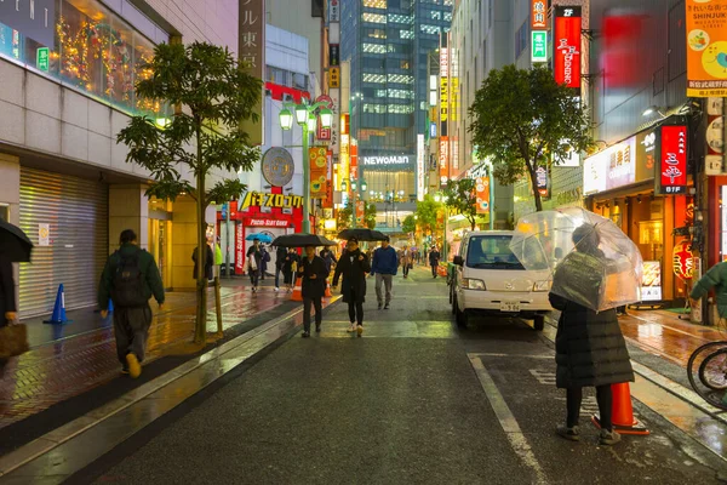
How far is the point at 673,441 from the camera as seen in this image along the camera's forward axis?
542 cm

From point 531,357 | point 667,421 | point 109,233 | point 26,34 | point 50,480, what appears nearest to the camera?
point 50,480

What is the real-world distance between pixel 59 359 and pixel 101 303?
181 centimetres

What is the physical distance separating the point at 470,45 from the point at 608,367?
167 ft

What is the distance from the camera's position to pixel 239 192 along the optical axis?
11.1 meters

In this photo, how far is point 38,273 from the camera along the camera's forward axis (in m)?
13.9

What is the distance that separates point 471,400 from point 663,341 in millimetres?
5841

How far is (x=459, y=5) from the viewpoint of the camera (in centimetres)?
6091

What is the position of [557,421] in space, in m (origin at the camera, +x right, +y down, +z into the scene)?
(1.84, 1.69, 5.96)

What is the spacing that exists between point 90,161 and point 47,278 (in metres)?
2.92

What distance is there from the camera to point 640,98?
55.6 feet

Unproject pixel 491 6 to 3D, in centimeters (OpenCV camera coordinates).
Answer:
(888, -1637, 4372)

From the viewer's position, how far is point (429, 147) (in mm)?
76750

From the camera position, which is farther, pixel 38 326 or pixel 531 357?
pixel 38 326

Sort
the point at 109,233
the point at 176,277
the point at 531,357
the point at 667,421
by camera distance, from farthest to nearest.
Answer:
1. the point at 176,277
2. the point at 109,233
3. the point at 531,357
4. the point at 667,421

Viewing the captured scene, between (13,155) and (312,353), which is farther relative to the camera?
(13,155)

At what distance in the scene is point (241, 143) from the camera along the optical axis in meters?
10.5

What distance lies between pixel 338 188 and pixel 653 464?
53.4 metres

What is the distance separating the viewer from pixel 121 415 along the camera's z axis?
616cm

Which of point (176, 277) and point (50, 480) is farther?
point (176, 277)

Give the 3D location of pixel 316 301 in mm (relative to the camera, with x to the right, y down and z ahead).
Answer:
(-860, 1083, 11602)

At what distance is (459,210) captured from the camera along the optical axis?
41062mm

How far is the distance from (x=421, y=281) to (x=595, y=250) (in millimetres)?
26203
